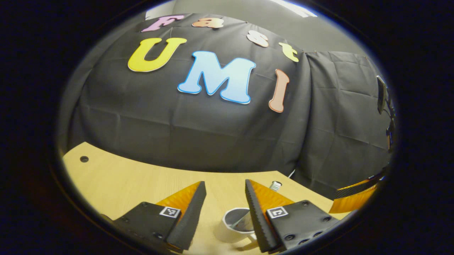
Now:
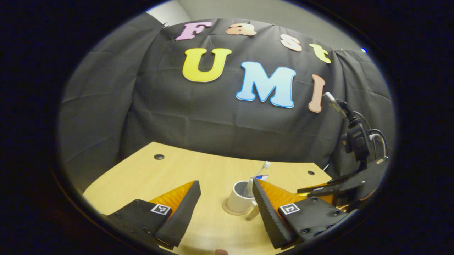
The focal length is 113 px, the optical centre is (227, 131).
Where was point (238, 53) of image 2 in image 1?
[194, 43]
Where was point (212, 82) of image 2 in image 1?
[154, 72]
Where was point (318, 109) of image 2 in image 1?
[280, 109]
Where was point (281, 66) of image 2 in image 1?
[239, 57]
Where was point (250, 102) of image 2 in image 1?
[194, 96]
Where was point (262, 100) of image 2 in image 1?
[210, 93]
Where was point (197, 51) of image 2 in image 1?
[152, 40]
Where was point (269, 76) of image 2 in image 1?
[222, 67]
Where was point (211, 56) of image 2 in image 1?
[163, 45]
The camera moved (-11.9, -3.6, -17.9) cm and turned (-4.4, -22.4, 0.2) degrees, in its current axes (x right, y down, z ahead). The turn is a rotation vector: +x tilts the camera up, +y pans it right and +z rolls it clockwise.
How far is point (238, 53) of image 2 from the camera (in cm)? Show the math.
Match in image 1: (194, 43)
Lens distortion: too large to triangulate
Depth ~ 68.1 cm
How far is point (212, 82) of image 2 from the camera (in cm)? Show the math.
Match in image 1: (154, 72)
Lens distortion: too large to triangulate
Depth ~ 75.0 cm
